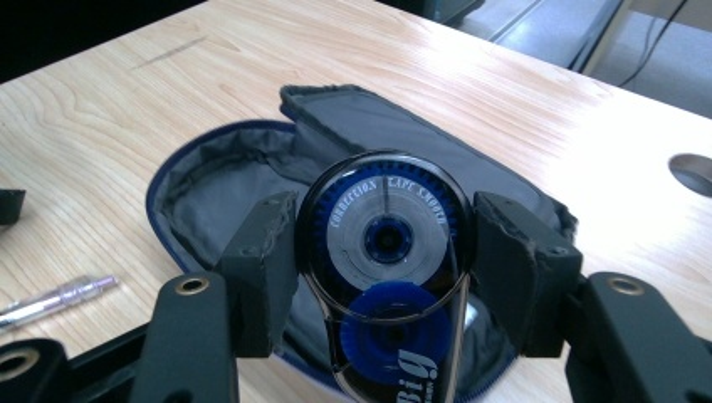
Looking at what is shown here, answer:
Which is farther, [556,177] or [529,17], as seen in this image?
[529,17]

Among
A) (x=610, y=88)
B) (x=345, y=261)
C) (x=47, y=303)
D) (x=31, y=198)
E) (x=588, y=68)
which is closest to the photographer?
(x=345, y=261)

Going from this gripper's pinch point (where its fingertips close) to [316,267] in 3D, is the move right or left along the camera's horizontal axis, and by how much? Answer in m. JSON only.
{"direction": "left", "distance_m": 0.019}

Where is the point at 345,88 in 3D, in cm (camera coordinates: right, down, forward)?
(-0.8, -9.9, 31.6)

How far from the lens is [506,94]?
1.132 feet

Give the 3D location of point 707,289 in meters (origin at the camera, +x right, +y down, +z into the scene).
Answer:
(0.217, 0.054, 0.223)

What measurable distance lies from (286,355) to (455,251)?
0.335 ft

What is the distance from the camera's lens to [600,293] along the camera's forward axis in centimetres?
6.3

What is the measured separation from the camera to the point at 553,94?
34.6cm

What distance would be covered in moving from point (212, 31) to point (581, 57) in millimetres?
1466

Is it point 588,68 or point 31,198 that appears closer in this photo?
point 31,198

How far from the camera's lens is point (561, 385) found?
7.38 inches

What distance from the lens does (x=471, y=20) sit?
68.22 inches

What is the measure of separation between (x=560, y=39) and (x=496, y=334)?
188.8cm

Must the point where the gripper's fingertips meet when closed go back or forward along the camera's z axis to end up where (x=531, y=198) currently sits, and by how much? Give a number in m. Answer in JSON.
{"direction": "forward", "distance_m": 0.124}

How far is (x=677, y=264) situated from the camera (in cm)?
23.4

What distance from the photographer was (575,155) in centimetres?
29.6

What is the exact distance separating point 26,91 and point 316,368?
0.39 meters

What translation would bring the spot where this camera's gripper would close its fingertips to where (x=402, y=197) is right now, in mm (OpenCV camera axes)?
(3, -10, -21)

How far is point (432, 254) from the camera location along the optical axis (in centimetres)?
9.1

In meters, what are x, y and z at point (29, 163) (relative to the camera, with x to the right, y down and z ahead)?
(-0.253, -0.030, 0.282)

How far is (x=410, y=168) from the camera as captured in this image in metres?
0.09

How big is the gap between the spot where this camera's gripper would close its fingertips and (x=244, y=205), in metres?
0.15

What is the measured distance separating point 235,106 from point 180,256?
0.603 ft

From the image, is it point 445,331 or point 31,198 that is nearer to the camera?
point 445,331

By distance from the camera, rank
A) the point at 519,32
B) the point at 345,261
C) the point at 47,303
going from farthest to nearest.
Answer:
the point at 519,32
the point at 47,303
the point at 345,261

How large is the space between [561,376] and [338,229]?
0.17 m
